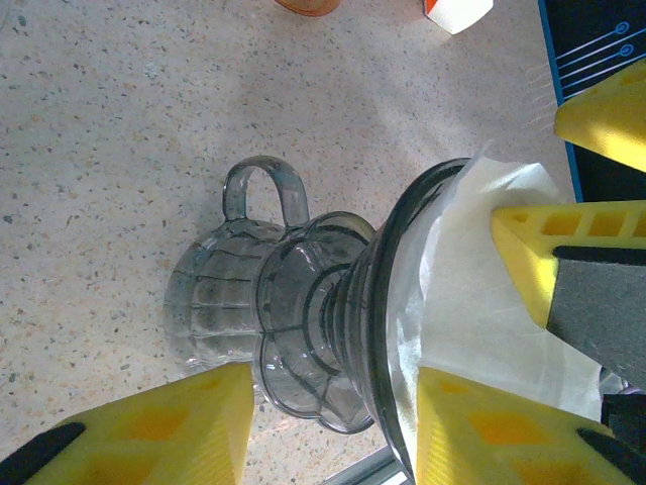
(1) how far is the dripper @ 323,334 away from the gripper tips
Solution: 2.4 in
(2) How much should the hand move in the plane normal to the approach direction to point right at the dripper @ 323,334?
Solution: left by 0.1 in; down by 1.1 in
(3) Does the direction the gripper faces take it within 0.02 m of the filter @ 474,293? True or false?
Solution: false
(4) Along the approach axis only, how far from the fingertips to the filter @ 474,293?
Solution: 2.6 in
